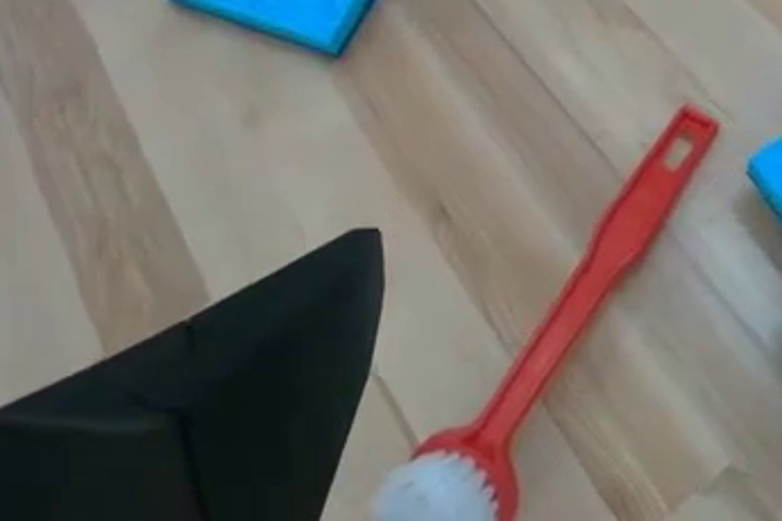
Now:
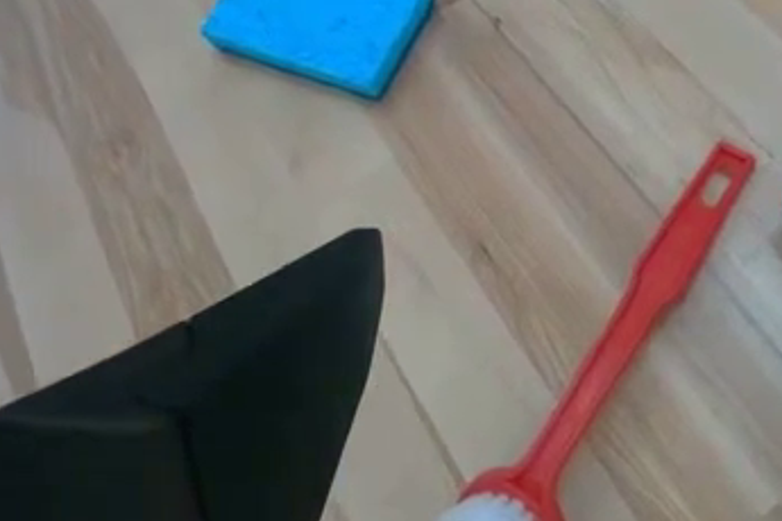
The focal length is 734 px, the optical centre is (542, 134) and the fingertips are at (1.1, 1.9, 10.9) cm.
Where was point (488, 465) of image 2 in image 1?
[441, 425]
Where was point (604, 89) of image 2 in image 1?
[565, 47]
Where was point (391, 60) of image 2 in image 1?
[351, 16]
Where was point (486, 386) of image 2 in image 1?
[440, 346]
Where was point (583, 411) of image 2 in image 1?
[538, 372]
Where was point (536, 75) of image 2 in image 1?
[497, 33]
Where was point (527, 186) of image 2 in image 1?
[486, 146]
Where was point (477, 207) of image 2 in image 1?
[436, 166]
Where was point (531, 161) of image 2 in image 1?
[492, 121]
